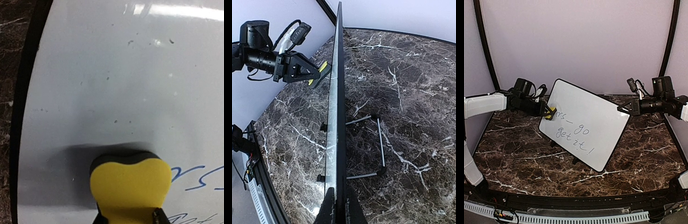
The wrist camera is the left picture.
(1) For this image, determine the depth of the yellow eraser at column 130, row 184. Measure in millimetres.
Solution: Approximately 81 millimetres
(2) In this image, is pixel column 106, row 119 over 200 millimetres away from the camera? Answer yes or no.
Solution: No
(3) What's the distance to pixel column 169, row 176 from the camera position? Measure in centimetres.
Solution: Approximately 8.4 centimetres
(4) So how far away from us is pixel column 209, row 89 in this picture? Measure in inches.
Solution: Approximately 3.2 inches
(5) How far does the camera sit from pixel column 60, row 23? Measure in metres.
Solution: Approximately 0.062 metres
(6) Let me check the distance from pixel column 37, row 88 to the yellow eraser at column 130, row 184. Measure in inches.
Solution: Approximately 2.3 inches
